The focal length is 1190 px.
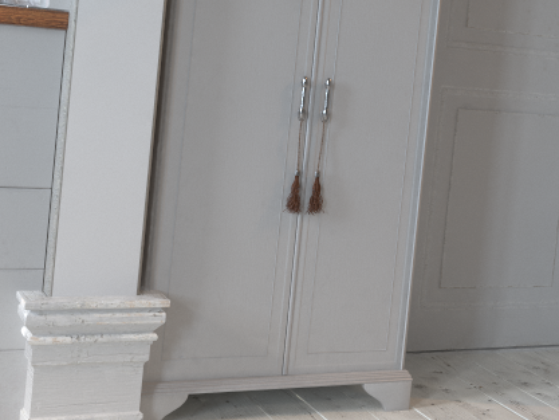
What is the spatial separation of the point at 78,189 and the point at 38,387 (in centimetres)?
39

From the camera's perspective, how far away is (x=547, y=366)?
3.30 meters

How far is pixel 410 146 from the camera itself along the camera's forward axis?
9.08 ft

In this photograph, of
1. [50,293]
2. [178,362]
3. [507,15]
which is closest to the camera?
[50,293]

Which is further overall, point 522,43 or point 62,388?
point 522,43

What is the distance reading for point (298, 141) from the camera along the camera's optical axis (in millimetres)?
2667

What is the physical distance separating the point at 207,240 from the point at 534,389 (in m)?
1.01

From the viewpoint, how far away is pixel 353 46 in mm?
2671

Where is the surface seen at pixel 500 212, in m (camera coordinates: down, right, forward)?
(0.01, 0.62, 3.34)

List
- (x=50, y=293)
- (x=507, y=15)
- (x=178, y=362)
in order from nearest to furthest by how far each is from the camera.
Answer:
1. (x=50, y=293)
2. (x=178, y=362)
3. (x=507, y=15)

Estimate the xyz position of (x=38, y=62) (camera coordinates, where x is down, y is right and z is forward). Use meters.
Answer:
(-0.30, -0.47, 2.46)

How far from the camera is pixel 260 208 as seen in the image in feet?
8.74

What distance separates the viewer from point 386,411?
9.31 feet

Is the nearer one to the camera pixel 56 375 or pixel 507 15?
pixel 56 375

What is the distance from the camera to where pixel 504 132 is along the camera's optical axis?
330cm

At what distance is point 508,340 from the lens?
3.42 m

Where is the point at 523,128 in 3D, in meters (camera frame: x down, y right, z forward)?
(-0.23, 0.69, 3.32)

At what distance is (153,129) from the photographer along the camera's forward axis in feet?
8.22

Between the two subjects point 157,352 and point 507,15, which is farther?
point 507,15

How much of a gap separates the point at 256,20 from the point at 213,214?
43 cm

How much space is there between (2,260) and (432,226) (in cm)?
123

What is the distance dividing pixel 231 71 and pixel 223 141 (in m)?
0.15

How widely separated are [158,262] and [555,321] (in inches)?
54.7
